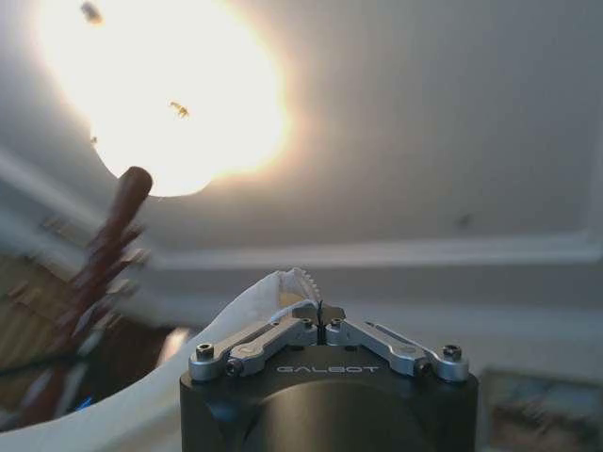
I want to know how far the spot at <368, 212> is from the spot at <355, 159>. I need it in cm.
Around 54.7 cm
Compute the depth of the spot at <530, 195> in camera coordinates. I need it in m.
Around 2.003 m
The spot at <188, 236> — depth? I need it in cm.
Around 356.2 cm
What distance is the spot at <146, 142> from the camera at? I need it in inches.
Around 66.5 in
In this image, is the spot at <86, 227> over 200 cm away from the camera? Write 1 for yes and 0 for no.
1
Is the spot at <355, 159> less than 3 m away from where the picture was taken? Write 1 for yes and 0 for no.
1
